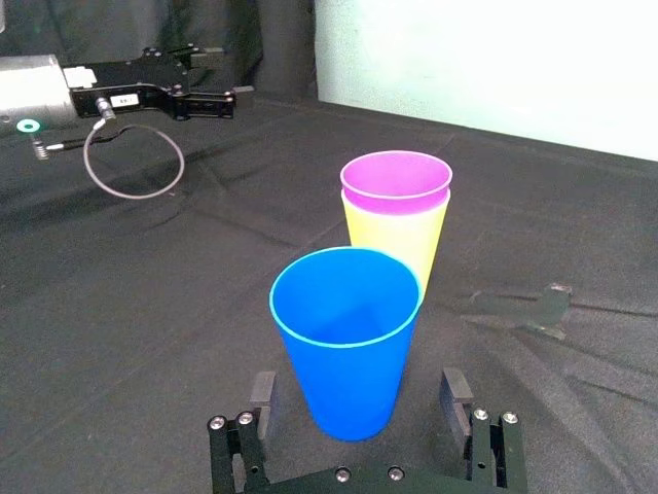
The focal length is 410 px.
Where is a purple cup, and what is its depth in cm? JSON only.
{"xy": [387, 182], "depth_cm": 26.8}
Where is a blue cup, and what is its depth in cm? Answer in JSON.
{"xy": [345, 303], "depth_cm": 21.4}
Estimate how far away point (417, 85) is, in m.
0.86
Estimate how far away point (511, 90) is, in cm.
74.1
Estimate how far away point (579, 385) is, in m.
0.22
